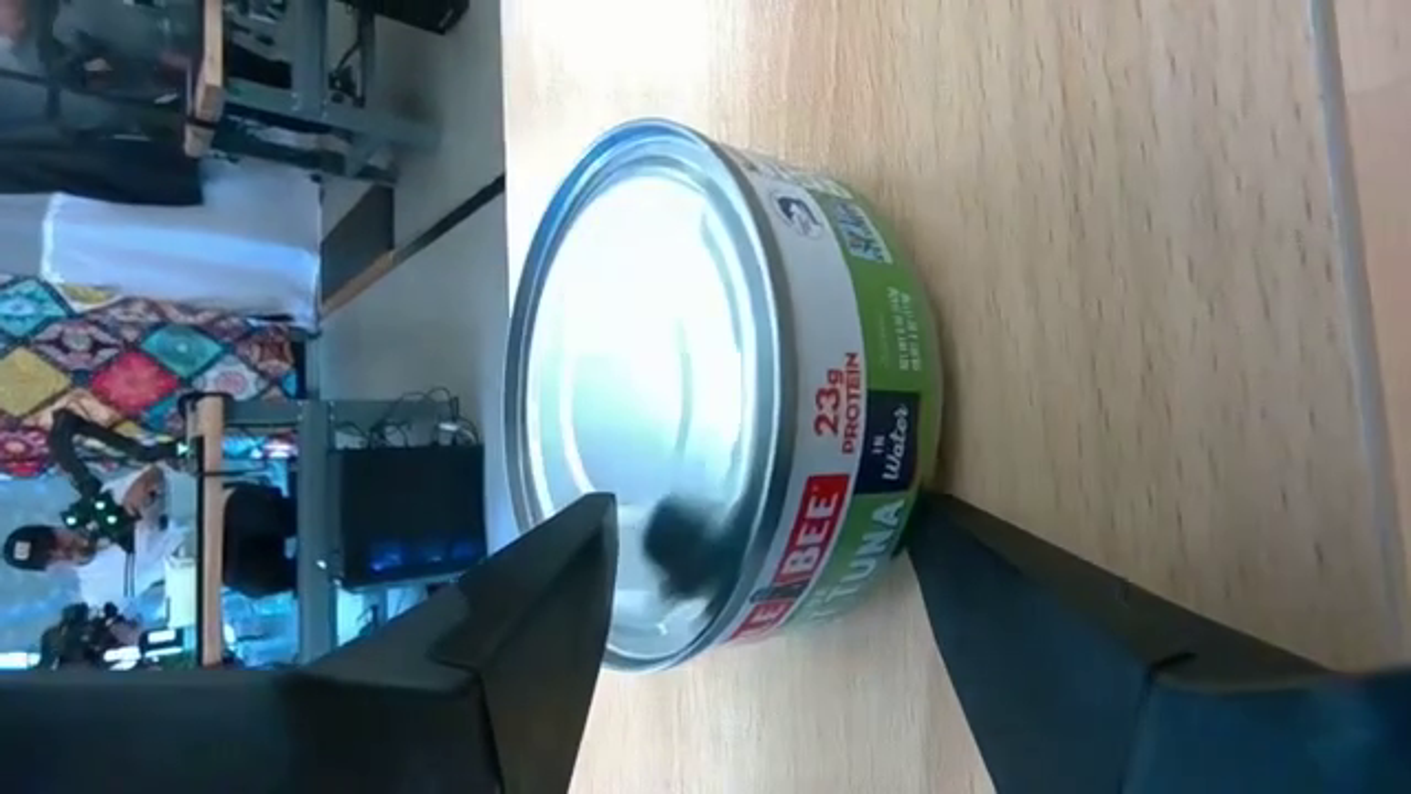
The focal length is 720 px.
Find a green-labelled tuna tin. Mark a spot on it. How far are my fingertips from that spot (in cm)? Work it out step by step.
Where the fingertips would meet: at (777, 528), depth ≈ 11.0 cm
Green-labelled tuna tin: at (728, 373), depth ≈ 9.1 cm
Ahead = object depth − fingertip depth = 9.1 − 11.0 = -1.9 cm
Right of the fingertips ≈ -0.8 cm
Down from the fingertips ≈ -2.3 cm
Total distance = √(ahead² + right² + down²) = √((-1.9)² + (-0.8)² + (-2.3)²) = 3.1 cm
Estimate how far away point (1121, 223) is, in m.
0.09
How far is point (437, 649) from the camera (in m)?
0.06
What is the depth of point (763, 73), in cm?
13.6
